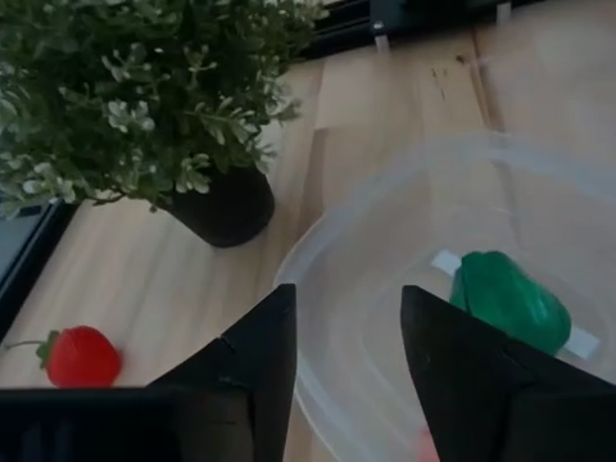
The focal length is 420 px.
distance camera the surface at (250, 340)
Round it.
Estimated at 3 inches.

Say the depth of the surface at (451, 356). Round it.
I'd estimate 3 inches.

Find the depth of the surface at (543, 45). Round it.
The depth is 13 inches.

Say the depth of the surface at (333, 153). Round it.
Estimated at 13 inches.

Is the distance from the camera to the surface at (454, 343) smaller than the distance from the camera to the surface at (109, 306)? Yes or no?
yes

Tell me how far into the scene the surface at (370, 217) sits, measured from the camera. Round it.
Depth: 10 inches.

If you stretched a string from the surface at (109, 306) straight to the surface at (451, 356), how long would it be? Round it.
Roughly 12 inches in a straight line.

